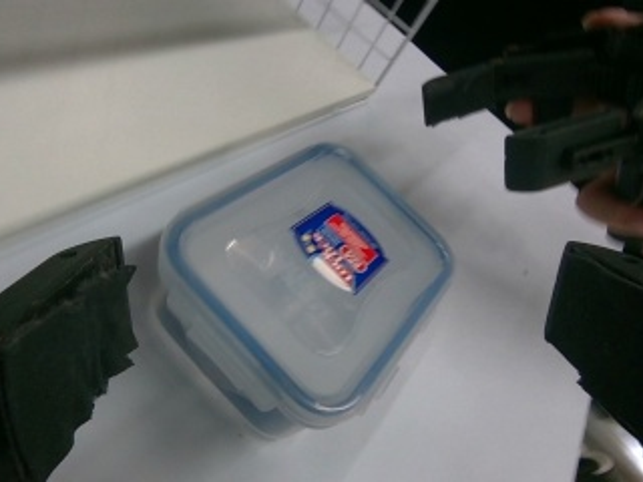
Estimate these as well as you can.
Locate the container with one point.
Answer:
(304, 292)
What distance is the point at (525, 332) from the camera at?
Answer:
~0.294 metres
